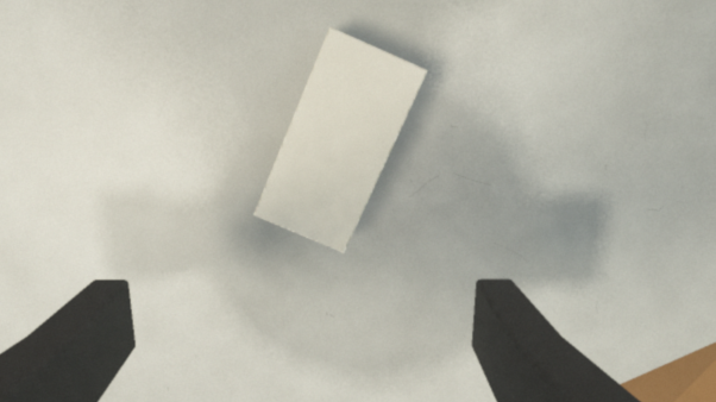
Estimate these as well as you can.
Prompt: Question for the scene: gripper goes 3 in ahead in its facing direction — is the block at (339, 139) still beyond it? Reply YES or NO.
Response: NO.

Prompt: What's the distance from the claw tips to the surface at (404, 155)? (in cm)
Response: 6.9 cm.

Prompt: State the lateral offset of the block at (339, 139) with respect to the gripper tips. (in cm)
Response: Right by 1.0 cm.

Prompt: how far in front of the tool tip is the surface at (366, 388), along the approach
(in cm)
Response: 4.8 cm.

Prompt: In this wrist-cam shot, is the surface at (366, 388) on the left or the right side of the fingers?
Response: Right.

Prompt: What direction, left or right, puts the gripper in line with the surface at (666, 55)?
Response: Right.

